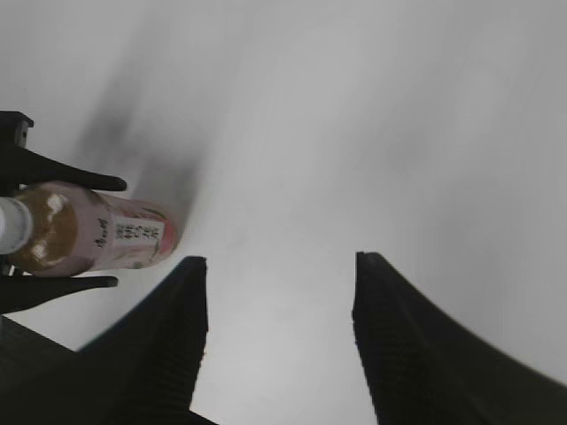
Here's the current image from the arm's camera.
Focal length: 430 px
Input: Find the bottle. Give the pixel, then the depth in centimetres. Not visible? Then just say n/a.
Output: [89, 232], 28.1 cm
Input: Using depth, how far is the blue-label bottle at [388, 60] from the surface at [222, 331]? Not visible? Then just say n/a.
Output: n/a
